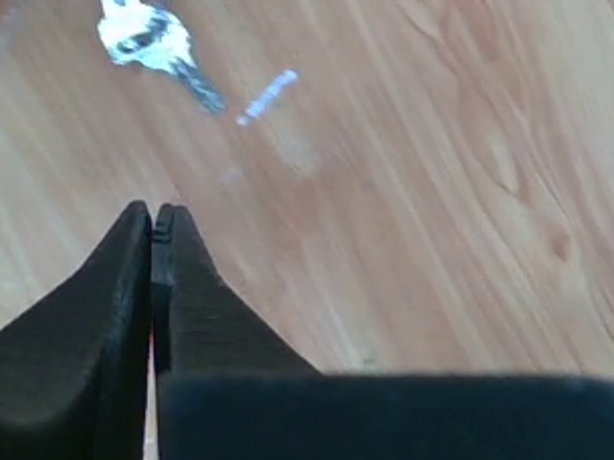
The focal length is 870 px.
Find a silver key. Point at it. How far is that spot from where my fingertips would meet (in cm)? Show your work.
Where the fingertips would meet: at (159, 226), depth ≈ 14.9 cm
Silver key: at (146, 35), depth ≈ 28.5 cm
Ahead = object depth − fingertip depth = 28.5 − 14.9 = 13.6 cm
Right of the fingertips ≈ -1.0 cm
Down from the fingertips ≈ -4.5 cm
Distance = √(ahead² + right² + down²) = √(13.6² + (-1.0)² + (-4.5)²) = 14.4 cm
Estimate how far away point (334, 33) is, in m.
0.304
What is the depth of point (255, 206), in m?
0.305
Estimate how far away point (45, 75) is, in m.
0.282
